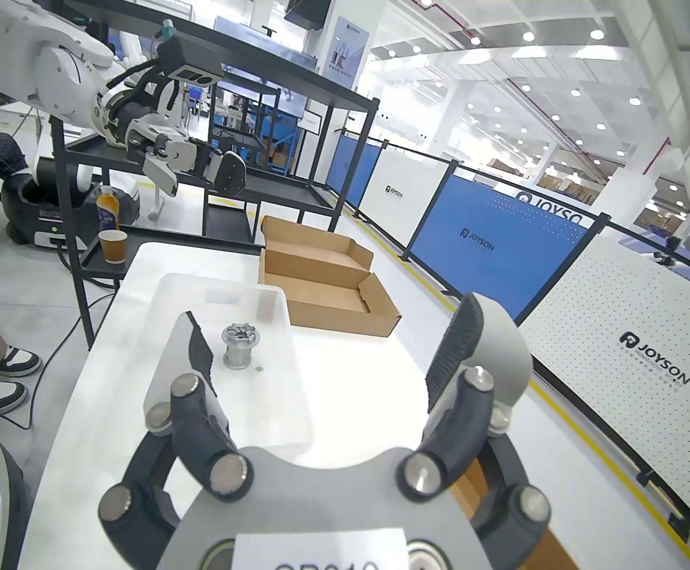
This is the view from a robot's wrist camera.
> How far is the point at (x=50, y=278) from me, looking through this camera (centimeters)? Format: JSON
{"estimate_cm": 115.1}
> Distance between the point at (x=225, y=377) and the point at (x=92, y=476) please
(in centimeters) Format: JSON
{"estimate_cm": 17.0}
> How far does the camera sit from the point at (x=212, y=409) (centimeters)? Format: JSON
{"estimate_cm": 7.4}
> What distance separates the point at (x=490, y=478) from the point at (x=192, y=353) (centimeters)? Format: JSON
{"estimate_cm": 10.2}
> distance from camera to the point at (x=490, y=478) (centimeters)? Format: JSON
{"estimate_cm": 6.9}
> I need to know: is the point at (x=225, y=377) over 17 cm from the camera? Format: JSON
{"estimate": true}
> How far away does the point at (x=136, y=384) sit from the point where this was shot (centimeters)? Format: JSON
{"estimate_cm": 32.7}
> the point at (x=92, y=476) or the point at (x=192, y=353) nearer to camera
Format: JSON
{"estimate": "point at (x=192, y=353)"}
